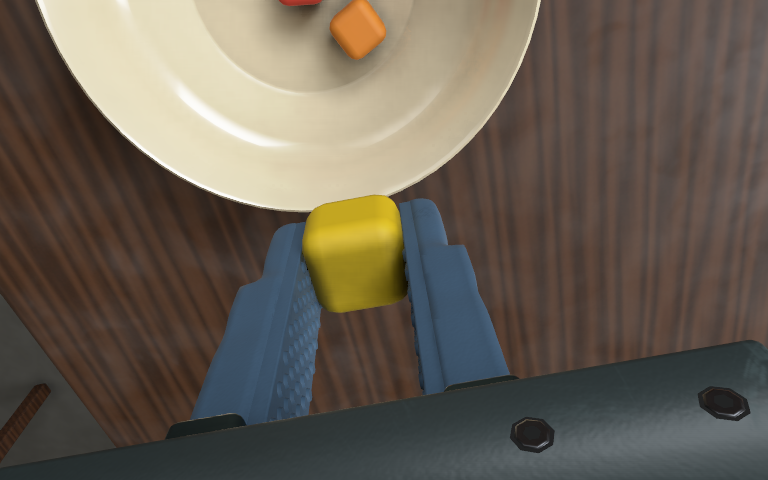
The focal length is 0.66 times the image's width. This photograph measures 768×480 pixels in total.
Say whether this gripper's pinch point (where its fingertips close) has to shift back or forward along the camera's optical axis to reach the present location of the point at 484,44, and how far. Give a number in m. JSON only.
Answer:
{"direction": "forward", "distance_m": 0.129}

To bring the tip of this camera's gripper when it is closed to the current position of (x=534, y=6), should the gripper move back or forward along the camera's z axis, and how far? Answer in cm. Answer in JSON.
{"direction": "forward", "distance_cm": 9.7}

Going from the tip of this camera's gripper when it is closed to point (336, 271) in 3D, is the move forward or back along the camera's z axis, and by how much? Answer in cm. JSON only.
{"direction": "back", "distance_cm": 2.4}

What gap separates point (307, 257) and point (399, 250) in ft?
0.076

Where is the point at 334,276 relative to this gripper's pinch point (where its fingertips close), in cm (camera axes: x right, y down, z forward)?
(-0.5, 0.9, -2.3)

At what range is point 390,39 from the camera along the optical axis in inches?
12.01

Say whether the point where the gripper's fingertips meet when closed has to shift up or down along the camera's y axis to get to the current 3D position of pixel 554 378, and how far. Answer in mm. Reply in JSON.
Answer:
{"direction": "down", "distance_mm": 17}

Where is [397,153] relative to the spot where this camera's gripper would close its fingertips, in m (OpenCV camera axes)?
(0.015, -0.052, 0.153)

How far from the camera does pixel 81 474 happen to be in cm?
6.5

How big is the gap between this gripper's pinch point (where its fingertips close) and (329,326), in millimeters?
274

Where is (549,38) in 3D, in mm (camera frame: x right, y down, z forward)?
(101, -123, 315)

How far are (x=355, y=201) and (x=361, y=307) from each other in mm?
28

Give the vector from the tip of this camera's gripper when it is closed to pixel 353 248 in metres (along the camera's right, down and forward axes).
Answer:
(0.000, 0.002, -0.027)

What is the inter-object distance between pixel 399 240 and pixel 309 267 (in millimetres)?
24

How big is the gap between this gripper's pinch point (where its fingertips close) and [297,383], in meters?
0.057

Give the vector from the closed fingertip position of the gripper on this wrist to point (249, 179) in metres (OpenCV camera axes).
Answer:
(-0.072, -0.036, 0.150)

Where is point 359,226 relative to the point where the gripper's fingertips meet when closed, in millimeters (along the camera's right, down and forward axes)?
(1, -4, -26)

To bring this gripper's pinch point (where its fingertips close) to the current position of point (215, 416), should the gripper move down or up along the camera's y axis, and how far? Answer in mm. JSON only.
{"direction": "down", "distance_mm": 28}

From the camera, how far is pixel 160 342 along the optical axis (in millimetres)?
417

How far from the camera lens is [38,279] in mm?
384
